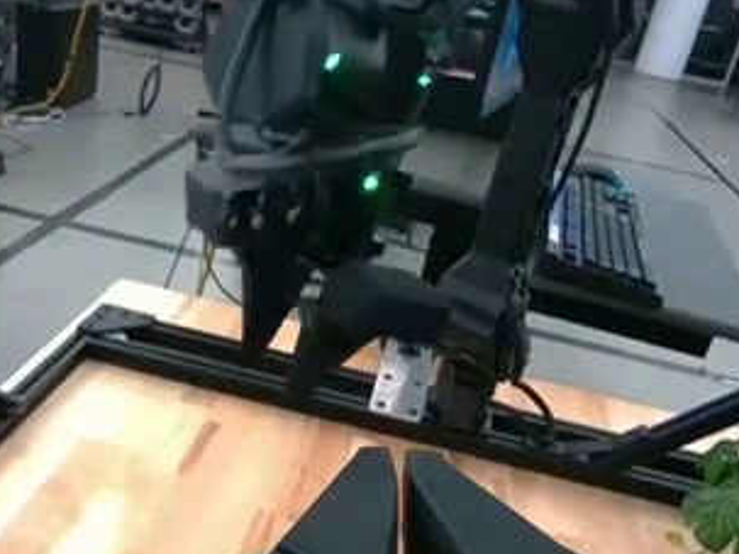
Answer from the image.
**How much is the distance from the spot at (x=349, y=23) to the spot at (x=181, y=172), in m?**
3.554 metres

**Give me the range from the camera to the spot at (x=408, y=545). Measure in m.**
0.089 metres

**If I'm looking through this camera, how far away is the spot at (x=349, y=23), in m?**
0.354 metres

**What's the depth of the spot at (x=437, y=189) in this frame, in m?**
1.014 metres

